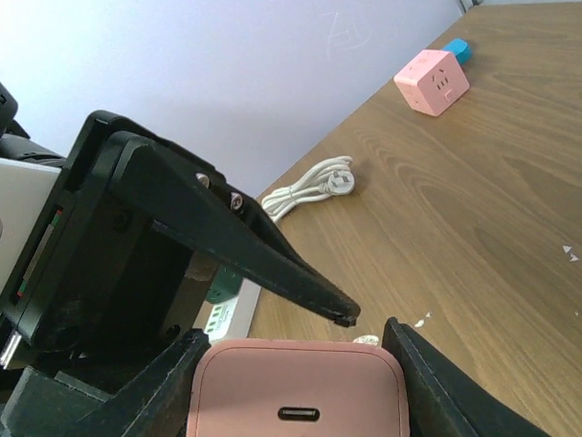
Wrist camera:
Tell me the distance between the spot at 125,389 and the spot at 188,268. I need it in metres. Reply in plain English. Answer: Around 0.09 meters, point to point.
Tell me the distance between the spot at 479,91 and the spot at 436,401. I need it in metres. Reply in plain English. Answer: Around 0.49 meters, point to point.
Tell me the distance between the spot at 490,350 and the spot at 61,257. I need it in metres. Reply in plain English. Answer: Around 0.27 meters, point to point.
